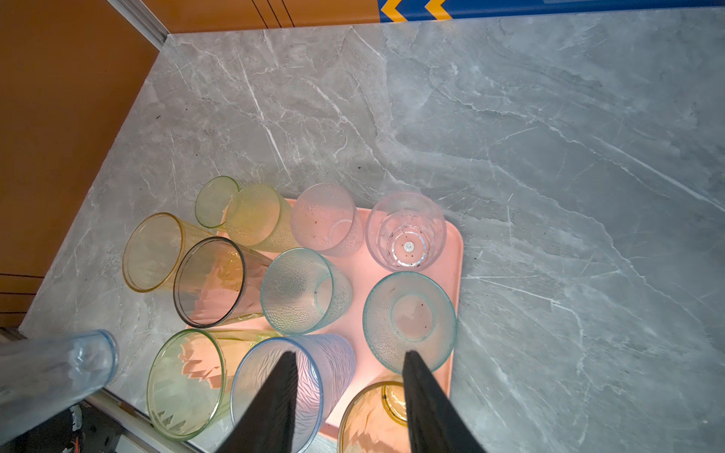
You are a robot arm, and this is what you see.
Along where the gripper points, the separation between its tips and the tray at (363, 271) is 23 cm.
Along the tool axis, the tall amber tumbler at (162, 239) sits beyond the tool tip by 19 cm.
Laterally, the tall amber tumbler at (162, 239) lies away from the gripper tips by 22 cm to the left.
